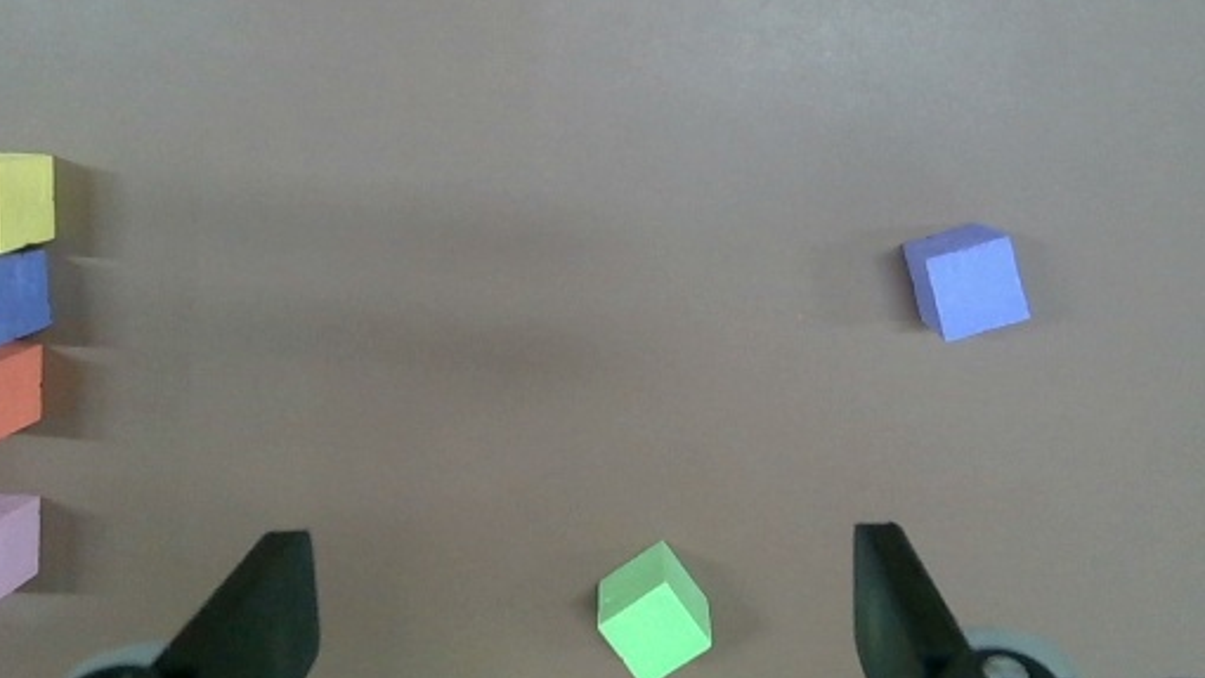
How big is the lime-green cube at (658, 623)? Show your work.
True size ≈ 8.1 cm
Endpoints: (621, 567), (685, 663)
Size in the image = sqrt((685 - 621)^2 + (663 - 567)^2) = 115 px
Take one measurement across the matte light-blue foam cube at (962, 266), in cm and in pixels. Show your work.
True size ≈ 7.0 cm
Endpoints: (953, 231), (980, 331)
Size in the image = sqrt((980 - 953)^2 + (331 - 231)^2) = 104 px
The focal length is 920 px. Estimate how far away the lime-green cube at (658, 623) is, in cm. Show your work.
Depth = focal length * true size / size in the image = 920 * 8.1 / 115 = 64.8 cm
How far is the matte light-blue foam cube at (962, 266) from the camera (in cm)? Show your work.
Depth = focal length * true size / size in the image = 920 * 7.0 / 104 = 61.9 cm
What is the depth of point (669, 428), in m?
0.68
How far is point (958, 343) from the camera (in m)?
0.67
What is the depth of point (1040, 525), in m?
0.69
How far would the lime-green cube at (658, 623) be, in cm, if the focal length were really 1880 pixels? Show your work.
Depth = focal length * true size / size in the image = 1880 * 8.1 / 115 = 132.4 cm
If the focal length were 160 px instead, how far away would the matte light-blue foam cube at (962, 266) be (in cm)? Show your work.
Depth = focal length * true size / size in the image = 160 * 7.0 / 104 = 10.8 cm
